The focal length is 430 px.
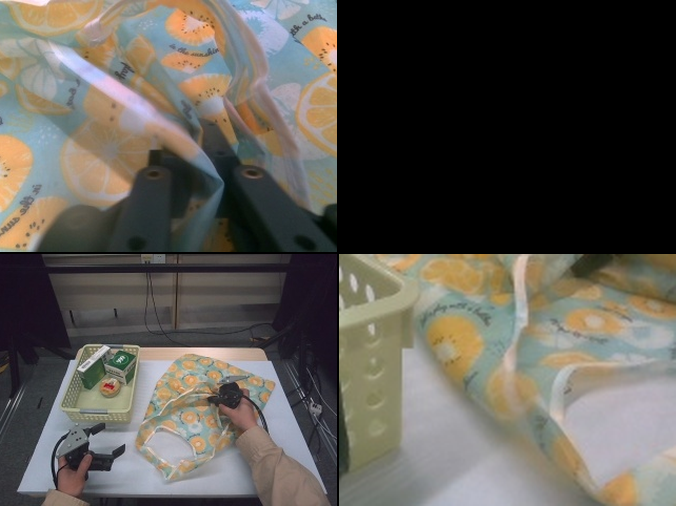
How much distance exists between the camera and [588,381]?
10.34 inches

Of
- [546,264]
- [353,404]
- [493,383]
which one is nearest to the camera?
[353,404]

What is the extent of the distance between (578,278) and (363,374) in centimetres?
27.3

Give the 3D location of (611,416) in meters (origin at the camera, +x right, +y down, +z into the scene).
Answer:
(0.058, 0.020, 0.240)

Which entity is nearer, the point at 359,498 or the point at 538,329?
the point at 359,498

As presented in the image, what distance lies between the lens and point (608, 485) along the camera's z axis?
19.7cm

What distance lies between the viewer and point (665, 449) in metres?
0.221

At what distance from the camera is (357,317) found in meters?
0.142

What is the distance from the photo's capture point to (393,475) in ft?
0.638

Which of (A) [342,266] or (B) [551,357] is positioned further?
(B) [551,357]

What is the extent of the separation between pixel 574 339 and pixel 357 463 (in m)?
0.172

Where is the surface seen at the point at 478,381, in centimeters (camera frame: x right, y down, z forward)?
(-1.6, 0.0, 23.5)

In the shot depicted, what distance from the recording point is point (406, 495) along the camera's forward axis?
18.7 cm

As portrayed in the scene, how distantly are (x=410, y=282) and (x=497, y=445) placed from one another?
0.305 ft

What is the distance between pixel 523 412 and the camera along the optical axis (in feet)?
0.696

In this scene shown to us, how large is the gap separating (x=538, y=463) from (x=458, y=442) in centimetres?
4.2

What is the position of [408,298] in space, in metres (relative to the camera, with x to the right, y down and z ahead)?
(-0.036, -0.030, 0.156)

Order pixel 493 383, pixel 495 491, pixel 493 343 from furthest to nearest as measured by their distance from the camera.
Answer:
pixel 493 343
pixel 493 383
pixel 495 491

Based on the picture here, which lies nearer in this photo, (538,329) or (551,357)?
(551,357)

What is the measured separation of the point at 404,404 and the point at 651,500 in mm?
134

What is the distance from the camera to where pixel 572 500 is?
0.193 meters

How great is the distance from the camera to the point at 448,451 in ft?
0.688

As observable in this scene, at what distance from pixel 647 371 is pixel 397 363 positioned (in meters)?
0.170
